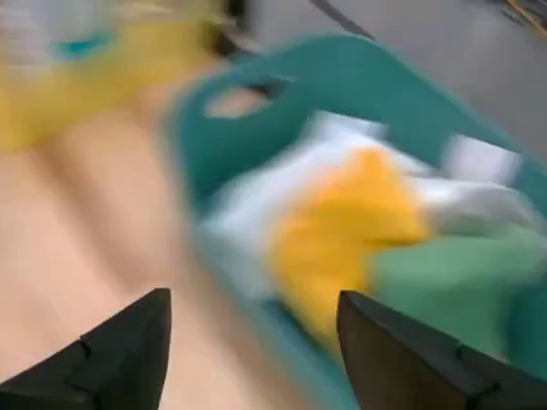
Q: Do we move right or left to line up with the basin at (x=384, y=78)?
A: right
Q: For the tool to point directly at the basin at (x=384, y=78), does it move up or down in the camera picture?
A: up
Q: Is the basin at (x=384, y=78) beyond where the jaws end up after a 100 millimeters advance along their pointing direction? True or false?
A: true
